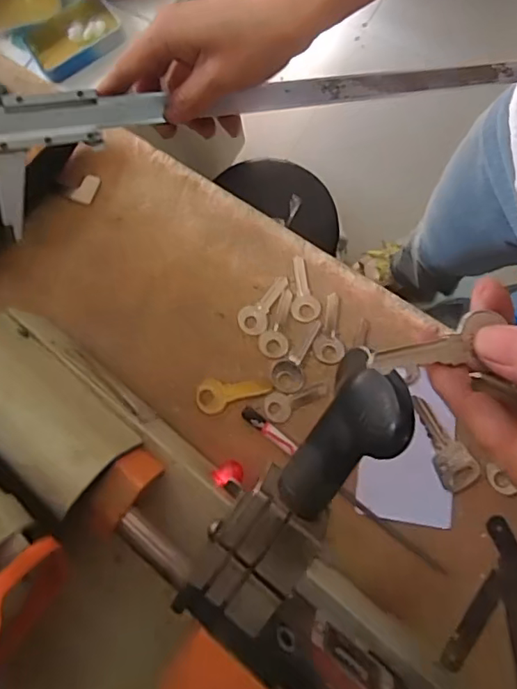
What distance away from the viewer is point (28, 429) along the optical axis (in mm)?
241

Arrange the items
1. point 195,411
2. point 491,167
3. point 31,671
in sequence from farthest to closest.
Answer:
point 491,167 > point 195,411 > point 31,671

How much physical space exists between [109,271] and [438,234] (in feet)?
1.433

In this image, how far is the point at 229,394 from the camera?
0.344 meters

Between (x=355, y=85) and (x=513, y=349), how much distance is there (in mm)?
232

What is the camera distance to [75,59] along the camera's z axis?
50.8 centimetres

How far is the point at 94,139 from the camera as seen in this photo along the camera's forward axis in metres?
0.286

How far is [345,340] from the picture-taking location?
1.114ft

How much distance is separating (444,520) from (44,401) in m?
0.226

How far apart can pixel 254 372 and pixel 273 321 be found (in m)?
0.033

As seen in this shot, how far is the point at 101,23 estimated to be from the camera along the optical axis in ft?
1.691

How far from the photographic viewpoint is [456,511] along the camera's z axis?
337mm

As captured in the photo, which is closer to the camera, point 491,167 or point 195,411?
point 195,411

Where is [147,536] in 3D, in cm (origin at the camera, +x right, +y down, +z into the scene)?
(-4.7, 7.6, 26.1)

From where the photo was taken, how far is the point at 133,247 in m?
0.349

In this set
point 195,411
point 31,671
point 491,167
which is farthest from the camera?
point 491,167

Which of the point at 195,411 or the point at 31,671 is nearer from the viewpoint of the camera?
the point at 31,671

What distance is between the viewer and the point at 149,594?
29.6cm

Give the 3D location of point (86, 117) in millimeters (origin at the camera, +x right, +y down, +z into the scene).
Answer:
(-98, -130, 282)

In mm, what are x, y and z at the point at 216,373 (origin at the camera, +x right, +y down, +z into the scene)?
(-25, 12, 343)

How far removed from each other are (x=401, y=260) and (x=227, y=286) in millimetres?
818

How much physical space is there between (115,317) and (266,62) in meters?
0.185
